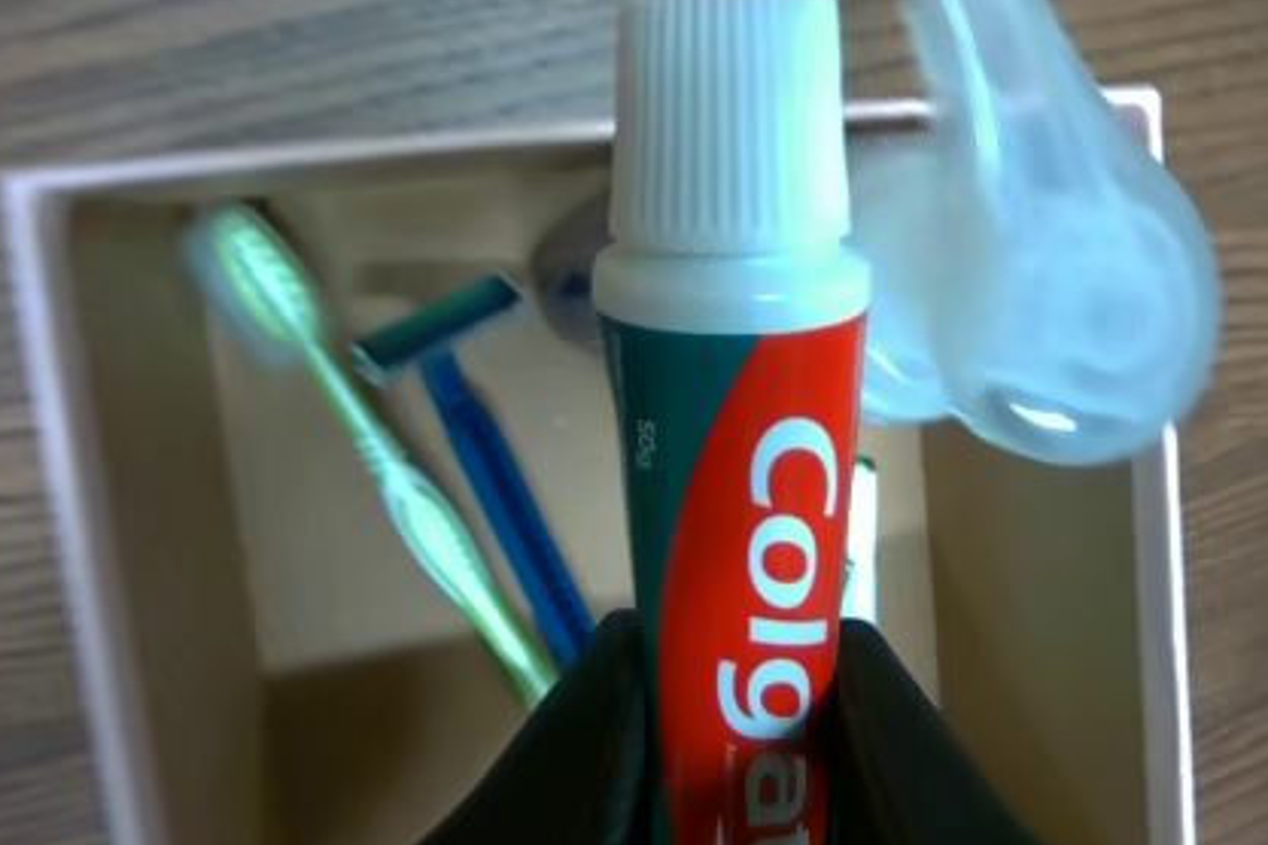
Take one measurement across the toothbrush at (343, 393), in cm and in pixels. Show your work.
Physical span ≈ 11.3 cm
Opposite edges: (204, 216), (497, 589)
Span in pixels = √((497 - 204)² + (589 - 216)²) = 474 px
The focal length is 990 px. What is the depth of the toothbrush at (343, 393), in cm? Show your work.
Depth = focal length · physical span / span in pixels = 990 · 11.3 / 474 = 23.6 cm
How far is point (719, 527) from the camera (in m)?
0.07
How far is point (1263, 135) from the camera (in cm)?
32.2
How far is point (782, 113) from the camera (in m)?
0.07
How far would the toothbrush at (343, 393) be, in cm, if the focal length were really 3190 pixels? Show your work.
Depth = focal length · physical span / span in pixels = 3190 · 11.3 / 474 = 76.0 cm
